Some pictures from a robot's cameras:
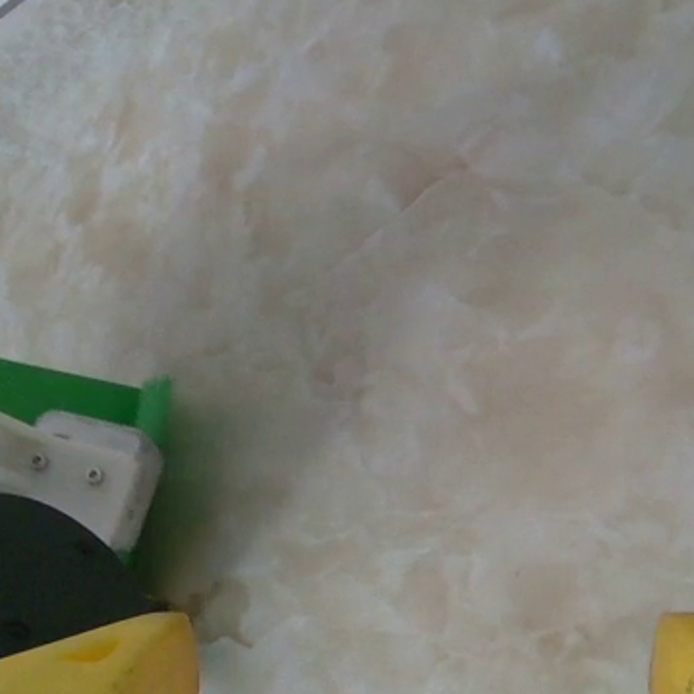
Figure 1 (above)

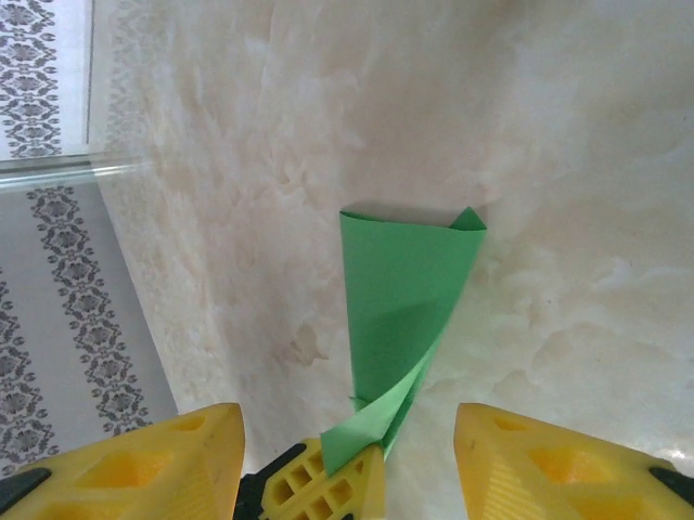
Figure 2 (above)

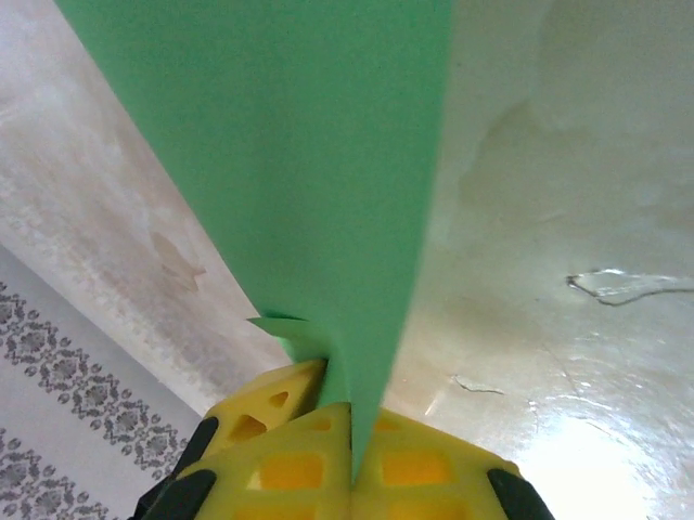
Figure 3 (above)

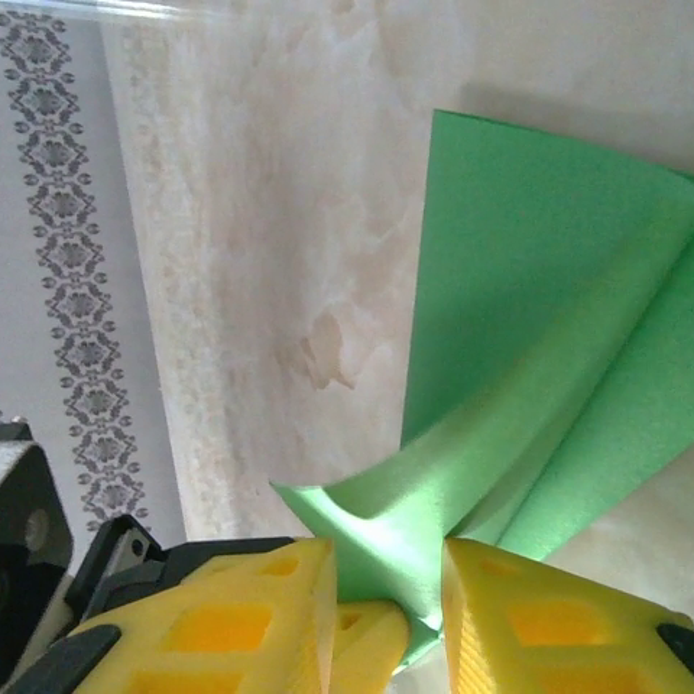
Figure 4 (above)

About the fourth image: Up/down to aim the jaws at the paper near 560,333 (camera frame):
up
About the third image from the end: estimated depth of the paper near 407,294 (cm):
19.2
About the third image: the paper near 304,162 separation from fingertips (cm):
5.7
